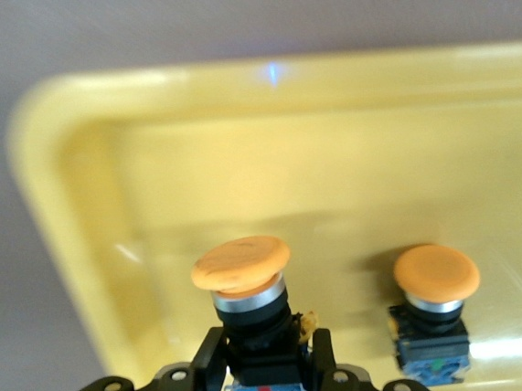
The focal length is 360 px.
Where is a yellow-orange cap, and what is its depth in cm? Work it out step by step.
Location: (435, 273)
Endpoints: (394, 274), (479, 274)
Span in pixels = 479 - 394 = 85 px
Real span ≈ 4.1 cm
Distance = focal length · real span / span in pixels = 360 · 4.1 / 85 = 17.4 cm
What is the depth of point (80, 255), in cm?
15.8
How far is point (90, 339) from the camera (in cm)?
22.1
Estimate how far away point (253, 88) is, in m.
0.142
